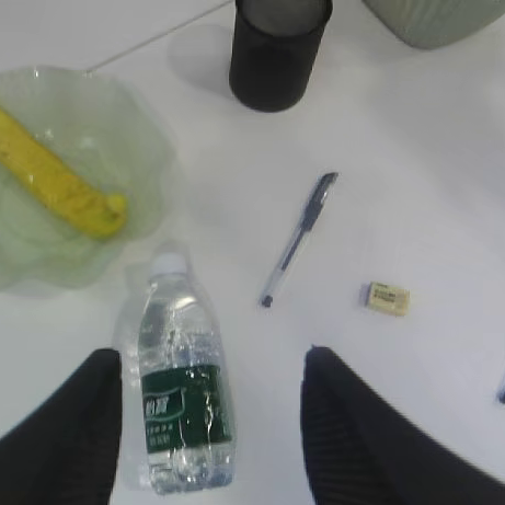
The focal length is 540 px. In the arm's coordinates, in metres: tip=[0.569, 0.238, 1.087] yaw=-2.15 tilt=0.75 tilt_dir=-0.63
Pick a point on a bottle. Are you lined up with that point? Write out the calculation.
Bottle: at (186, 408)
Where the gripper would land, going straight down: (188, 434)
Gap right in the picture: about -0.002 m
Gap up in the picture: about 0.017 m
Picture right, in the arm's axes = (cos(yaw), sin(yaw)) = (cos(-2.15), sin(-2.15)) = (-0.547, -0.837)
Picture up, in the arm's axes = (-sin(yaw), cos(yaw)) = (0.837, -0.547)
Move = gap right * picture right + gap up * picture up = -0.002 * (-0.547, -0.837) + 0.017 * (0.837, -0.547) = (0.015, -0.008) m
New position = tip + move = (0.569, 0.238) + (0.015, -0.008) = (0.584, 0.230) m
Length of the move = sqrt(0.015^2 + (-0.008)^2) = 0.017 m
Lined up (within 0.02 m)? 0.017 < 0.02, so yes
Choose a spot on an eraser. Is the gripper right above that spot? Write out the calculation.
Eraser: at (389, 300)
Where the gripper would land, going straight down: (188, 434)
Gap right in the picture: about 0.169 m
Gap up in the picture: about 0.111 m
Picture right, in the arm's axes = (cos(yaw), sin(yaw)) = (cos(-2.15), sin(-2.15)) = (-0.547, -0.837)
Picture up, in the arm's axes = (-sin(yaw), cos(yaw)) = (0.837, -0.547)
Move = gap right * picture right + gap up * picture up = 0.169 * (-0.547, -0.837) + 0.111 * (0.837, -0.547) = (0.000, -0.202) m
New position = tip + move = (0.569, 0.238) + (0.000, -0.202) = (0.569, 0.036) m
Length of the move = sqrt(0.000^2 + (-0.202)^2) = 0.202 m
Lined up (within 0.02 m)? 0.202 >= 0.02, so no
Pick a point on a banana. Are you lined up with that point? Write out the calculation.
Banana: at (94, 213)
Where the gripper would land, going straight down: (188, 434)
Gap right in the picture: about -0.079 m
Gap up in the picture: about 0.166 m
Picture right, in the arm's axes = (cos(yaw), sin(yaw)) = (cos(-2.15), sin(-2.15)) = (-0.547, -0.837)
Picture up, in the arm's axes = (-sin(yaw), cos(yaw)) = (0.837, -0.547)
Move = gap right * picture right + gap up * picture up = -0.079 * (-0.547, -0.837) + 0.166 * (0.837, -0.547) = (0.182, -0.025) m
New position = tip + move = (0.569, 0.238) + (0.182, -0.025) = (0.751, 0.213) m
Length of the move = sqrt(0.182^2 + (-0.025)^2) = 0.184 m
Lined up (within 0.02 m)? 0.184 >= 0.02, so no
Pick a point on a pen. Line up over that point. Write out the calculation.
Pen: at (316, 203)
Where the gripper would land, going straight down: (188, 434)
Gap right in the picture: about 0.114 m
Gap up in the picture: about 0.205 m
Picture right, in the arm's axes = (cos(yaw), sin(yaw)) = (cos(-2.15), sin(-2.15)) = (-0.547, -0.837)
Picture up, in the arm's axes = (-sin(yaw), cos(yaw)) = (0.837, -0.547)
Move = gap right * picture right + gap up * picture up = 0.114 * (-0.547, -0.837) + 0.205 * (0.837, -0.547) = (0.109, -0.208) m
New position = tip + move = (0.569, 0.238) + (0.109, -0.208) = (0.678, 0.030) m
Length of the move = sqrt(0.109^2 + (-0.208)^2) = 0.235 m
Lined up before the move (within 0.02 m)? 0.235 >= 0.02, so no
